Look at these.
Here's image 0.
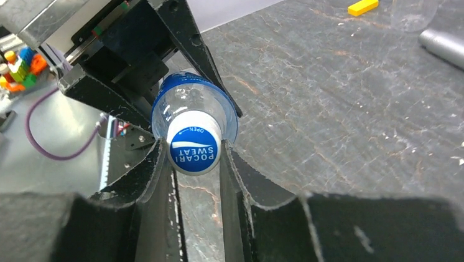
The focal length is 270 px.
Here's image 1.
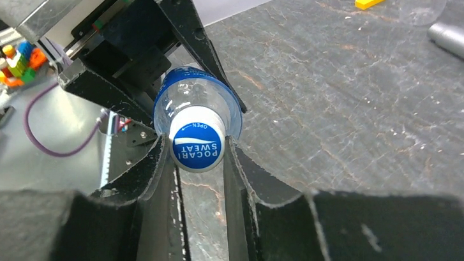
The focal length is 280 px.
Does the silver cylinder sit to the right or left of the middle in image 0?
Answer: right
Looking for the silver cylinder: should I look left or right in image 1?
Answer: right
